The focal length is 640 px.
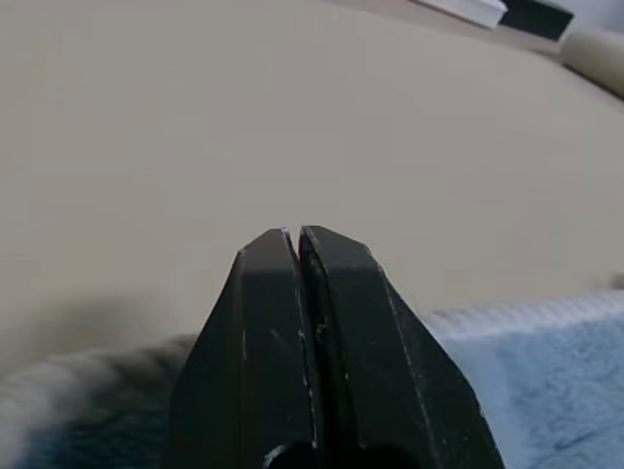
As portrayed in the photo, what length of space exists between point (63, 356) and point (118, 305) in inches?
0.71

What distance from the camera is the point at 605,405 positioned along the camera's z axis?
0.139 meters

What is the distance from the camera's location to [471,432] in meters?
0.066

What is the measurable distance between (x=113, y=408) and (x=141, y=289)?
0.105 feet

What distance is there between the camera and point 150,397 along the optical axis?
91 mm

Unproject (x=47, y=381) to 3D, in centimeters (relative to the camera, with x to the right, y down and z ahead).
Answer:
(-3.7, 2.1, 8.6)

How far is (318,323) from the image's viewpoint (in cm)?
7.7

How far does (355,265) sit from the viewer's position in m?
0.084

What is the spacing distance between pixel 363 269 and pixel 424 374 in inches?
0.69

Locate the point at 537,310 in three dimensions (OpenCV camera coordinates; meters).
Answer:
(0.050, 0.017, 0.151)

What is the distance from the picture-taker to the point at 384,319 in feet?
0.245

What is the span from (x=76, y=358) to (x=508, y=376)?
8.4cm

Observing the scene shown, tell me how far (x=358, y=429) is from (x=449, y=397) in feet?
0.039

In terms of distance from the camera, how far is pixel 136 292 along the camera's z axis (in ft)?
0.375

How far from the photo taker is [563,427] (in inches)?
5.11

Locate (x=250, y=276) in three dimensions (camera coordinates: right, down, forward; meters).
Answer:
(-0.008, 0.005, 0.081)

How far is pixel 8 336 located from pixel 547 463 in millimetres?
96

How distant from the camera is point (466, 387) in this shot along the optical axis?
0.232ft
